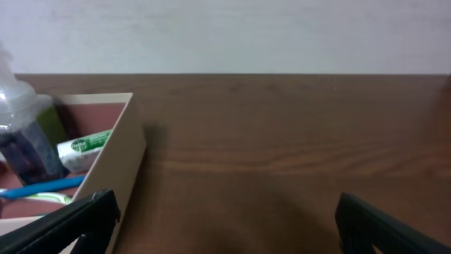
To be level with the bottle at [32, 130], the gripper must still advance 15.2 cm.
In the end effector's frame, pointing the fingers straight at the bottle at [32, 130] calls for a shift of 21.2 cm left and 3.7 cm down.
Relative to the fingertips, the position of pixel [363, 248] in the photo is lower.
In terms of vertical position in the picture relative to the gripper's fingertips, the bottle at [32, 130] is further up.
